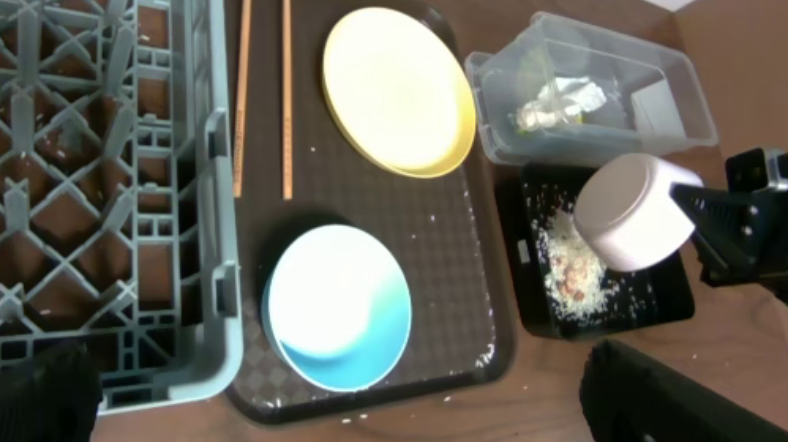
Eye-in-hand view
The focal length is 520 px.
> Please estimate the fingertips' distance from the light blue bowl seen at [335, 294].
Approximately 32.9 cm
> I need the approach-axis distance from the fingertips to the grey dish rack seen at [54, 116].
Approximately 26.6 cm
> The grey dish rack: left or right of the hand?
Left
